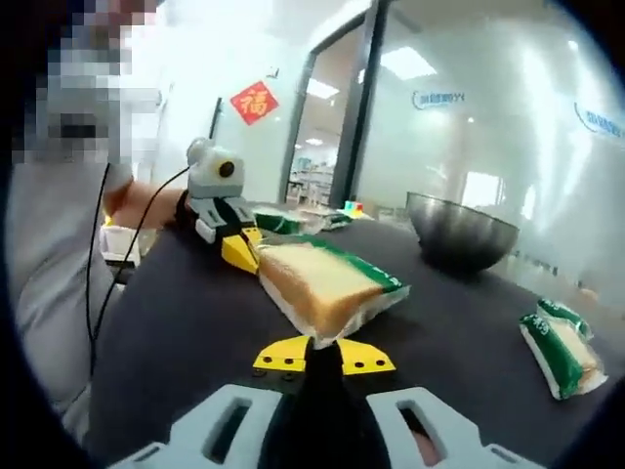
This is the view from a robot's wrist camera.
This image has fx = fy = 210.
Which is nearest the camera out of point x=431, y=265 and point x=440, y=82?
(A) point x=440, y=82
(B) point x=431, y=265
(B) point x=431, y=265
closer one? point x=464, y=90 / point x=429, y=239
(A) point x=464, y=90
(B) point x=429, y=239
(B) point x=429, y=239
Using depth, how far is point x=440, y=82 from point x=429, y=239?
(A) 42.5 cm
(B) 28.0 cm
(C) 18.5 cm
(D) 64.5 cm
(D) 64.5 cm
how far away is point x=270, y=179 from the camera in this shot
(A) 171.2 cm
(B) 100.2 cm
(A) 171.2 cm
